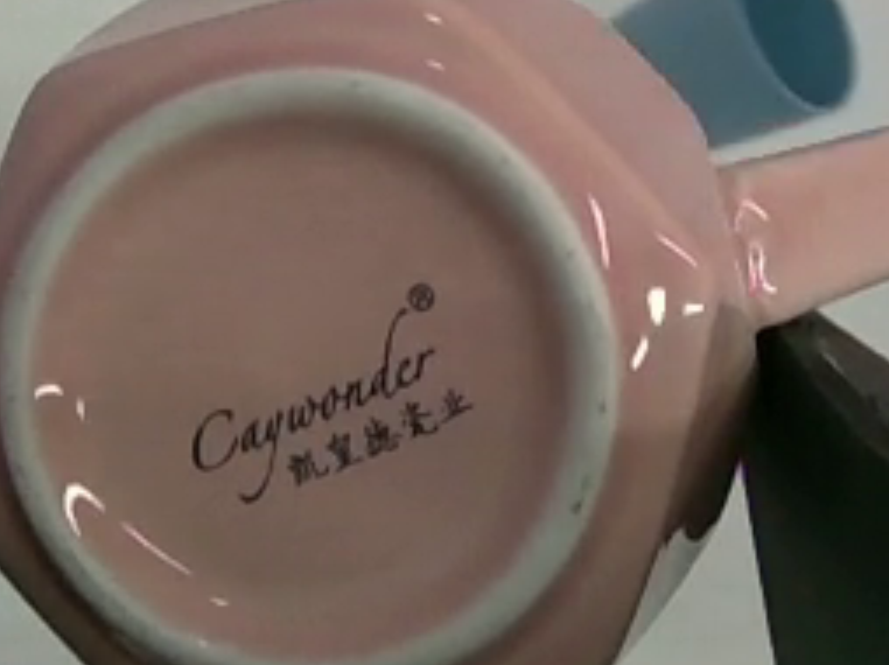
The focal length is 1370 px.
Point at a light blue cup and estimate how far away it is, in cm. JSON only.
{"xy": [743, 33], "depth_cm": 50.0}
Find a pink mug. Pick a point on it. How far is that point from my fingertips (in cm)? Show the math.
Where the fingertips would meet: at (359, 366), depth ~ 14.8 cm
Pink mug: at (348, 376), depth ~ 10.3 cm
Ahead = object depth - fingertip depth = 10.3 - 14.8 = -4.5 cm
Right of the fingertips ~ 0.2 cm
Down from the fingertips ~ -0.7 cm
Straight-line distance = sqrt(ahead**2 + right**2 + down**2) = sqrt((-4.5)**2 + 0.2**2 + (-0.7)**2) = 4.6 cm
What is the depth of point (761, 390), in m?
0.130
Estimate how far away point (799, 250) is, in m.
0.130
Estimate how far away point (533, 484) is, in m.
0.101
